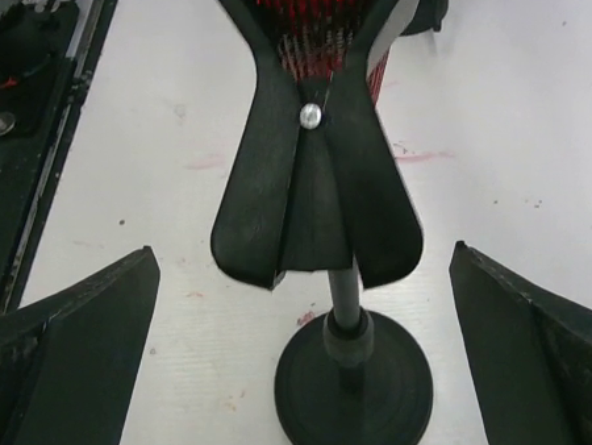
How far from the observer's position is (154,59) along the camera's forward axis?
0.555 meters

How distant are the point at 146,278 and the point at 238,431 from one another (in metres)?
0.255

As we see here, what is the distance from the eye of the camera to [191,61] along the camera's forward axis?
547mm

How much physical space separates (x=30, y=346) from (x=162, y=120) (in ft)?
1.467

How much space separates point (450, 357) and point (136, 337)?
0.286 m

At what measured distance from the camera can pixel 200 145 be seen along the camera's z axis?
0.490 m

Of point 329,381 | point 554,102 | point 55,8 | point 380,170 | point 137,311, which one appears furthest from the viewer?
point 55,8

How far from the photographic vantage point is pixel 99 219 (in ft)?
1.515

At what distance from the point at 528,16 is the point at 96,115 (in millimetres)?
463

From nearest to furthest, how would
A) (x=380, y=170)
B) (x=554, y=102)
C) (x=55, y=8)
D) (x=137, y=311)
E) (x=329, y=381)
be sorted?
(x=380, y=170) < (x=137, y=311) < (x=329, y=381) < (x=554, y=102) < (x=55, y=8)

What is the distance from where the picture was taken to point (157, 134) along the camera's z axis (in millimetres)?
502

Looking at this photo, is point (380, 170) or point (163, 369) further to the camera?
point (163, 369)

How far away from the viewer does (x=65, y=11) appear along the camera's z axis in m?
0.604

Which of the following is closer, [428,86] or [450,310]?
[450,310]

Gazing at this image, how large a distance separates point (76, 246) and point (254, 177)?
40.4 centimetres

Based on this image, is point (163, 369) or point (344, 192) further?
point (163, 369)

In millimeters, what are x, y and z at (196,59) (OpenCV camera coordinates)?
(-106, -173, 548)

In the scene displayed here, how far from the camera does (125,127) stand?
511 mm

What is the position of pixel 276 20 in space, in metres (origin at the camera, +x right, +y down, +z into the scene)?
(-0.004, -0.039, 0.099)

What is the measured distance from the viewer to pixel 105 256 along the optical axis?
0.443m

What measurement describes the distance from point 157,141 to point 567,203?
37.3 centimetres

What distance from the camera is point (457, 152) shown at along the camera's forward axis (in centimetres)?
45.4

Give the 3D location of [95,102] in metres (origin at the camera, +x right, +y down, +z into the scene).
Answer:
(-0.205, -0.124, 0.534)
